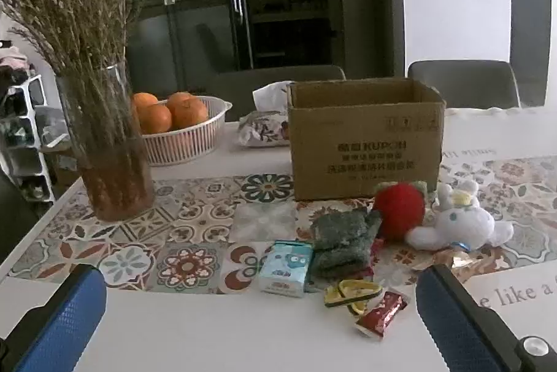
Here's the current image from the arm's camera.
Input: From where this photo was taken, how far away is the small blue carton at column 284, row 268 (cm)? Return JSON.
Output: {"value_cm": 41.3}
Input: will need to grip the small blue carton at column 284, row 268, how wide is it
Report lengths in cm. Return JSON.
Output: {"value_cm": 5.3}
Input: Depth estimate for the open cardboard box at column 363, row 139, please. Report lengths in cm. Return JSON.
Output: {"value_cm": 52.6}
Input: From the camera, how far is the folded grey-green cloth at column 342, row 242 (cm)? Return JSON.
Output: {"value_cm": 41.3}
Input: What distance separates the small blue carton at column 284, row 268 from the white plush bunny at column 456, row 225 (cm)? Return JSON.
Output: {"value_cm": 21.6}
